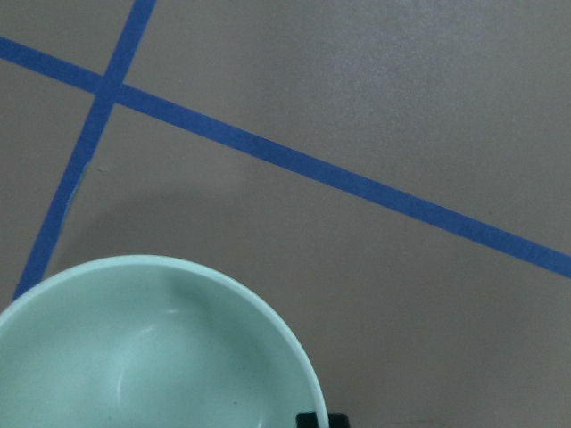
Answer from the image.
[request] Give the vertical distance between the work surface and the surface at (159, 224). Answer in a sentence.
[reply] Its height is 0.0 centimeters.
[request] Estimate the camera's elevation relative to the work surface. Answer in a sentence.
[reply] The camera is at 20.6 centimeters.
